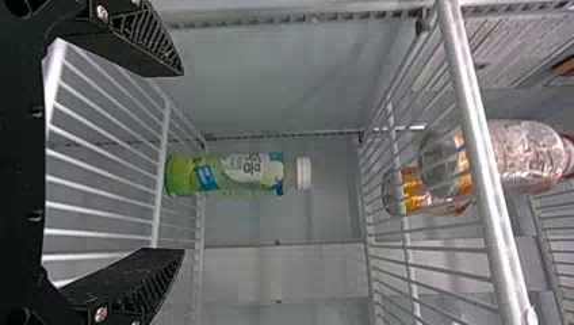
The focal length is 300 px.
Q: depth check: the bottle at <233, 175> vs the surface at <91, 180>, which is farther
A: surface at <91, 180>
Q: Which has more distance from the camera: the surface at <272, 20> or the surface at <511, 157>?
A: surface at <272, 20>
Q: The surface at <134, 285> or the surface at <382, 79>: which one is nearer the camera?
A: surface at <134, 285>
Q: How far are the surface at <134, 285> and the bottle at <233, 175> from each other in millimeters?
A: 208
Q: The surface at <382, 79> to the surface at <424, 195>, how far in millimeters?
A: 150
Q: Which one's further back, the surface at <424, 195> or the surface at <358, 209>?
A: surface at <358, 209>
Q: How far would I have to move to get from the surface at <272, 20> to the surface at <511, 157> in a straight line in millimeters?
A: 226
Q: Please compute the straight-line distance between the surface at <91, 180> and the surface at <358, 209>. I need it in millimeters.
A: 475
